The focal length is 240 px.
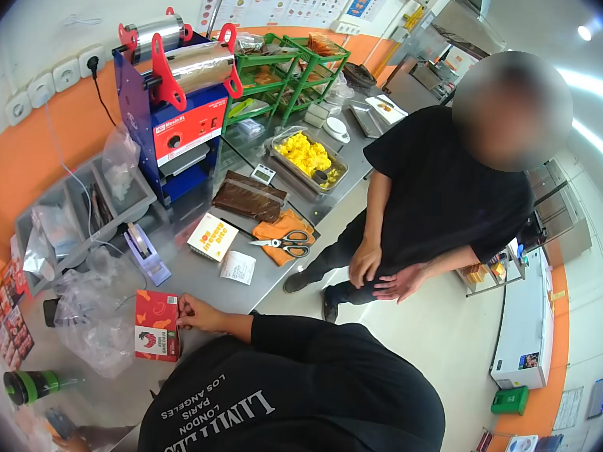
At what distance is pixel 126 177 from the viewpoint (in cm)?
57.7

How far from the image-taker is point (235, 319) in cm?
50.0

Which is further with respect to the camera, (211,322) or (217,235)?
(217,235)

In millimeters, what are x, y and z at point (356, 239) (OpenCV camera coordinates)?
(238, 58, 1009)

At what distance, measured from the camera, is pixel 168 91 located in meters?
0.309

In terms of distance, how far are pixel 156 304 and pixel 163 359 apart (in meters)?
0.138

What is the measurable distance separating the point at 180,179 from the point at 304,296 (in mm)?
1185

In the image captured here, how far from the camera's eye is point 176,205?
0.701 m

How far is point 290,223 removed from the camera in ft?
2.530

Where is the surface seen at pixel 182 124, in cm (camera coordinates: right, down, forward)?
(-25.6, -22.1, 43.4)

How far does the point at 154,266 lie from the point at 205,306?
0.546ft

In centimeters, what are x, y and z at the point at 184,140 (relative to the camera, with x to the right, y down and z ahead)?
(-27.1, -20.1, 47.7)

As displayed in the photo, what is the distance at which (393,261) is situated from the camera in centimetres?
73.6

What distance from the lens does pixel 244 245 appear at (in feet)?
2.275

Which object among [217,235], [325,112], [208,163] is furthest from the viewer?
[325,112]

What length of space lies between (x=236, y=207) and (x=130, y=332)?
0.485 metres

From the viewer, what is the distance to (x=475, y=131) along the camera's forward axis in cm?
41.0

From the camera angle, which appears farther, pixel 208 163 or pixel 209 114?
pixel 208 163

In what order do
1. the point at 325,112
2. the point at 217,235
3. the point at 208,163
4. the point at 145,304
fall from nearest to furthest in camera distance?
the point at 145,304
the point at 217,235
the point at 208,163
the point at 325,112

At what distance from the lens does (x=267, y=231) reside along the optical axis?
732mm

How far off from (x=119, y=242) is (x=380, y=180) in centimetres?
86.5

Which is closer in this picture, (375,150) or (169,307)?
(169,307)

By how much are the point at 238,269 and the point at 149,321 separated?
0.285 meters
